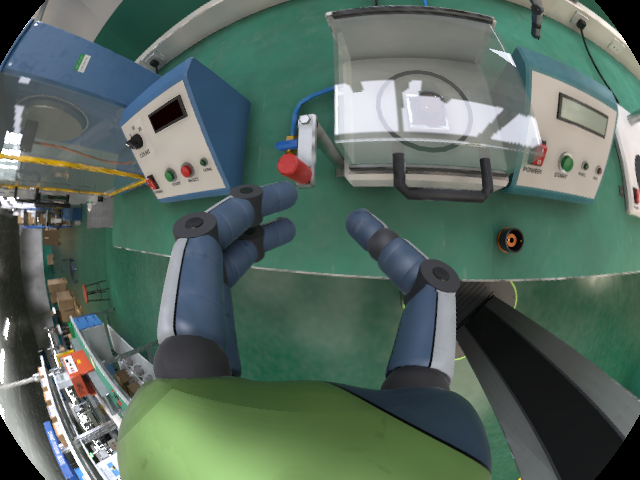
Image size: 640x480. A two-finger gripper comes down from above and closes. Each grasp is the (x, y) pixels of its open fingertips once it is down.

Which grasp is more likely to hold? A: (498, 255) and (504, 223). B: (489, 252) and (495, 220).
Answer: A

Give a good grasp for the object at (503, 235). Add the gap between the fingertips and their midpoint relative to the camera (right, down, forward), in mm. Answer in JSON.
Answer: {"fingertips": [[499, 256], [501, 222]], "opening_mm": 49, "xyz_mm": [254, -1, 236]}

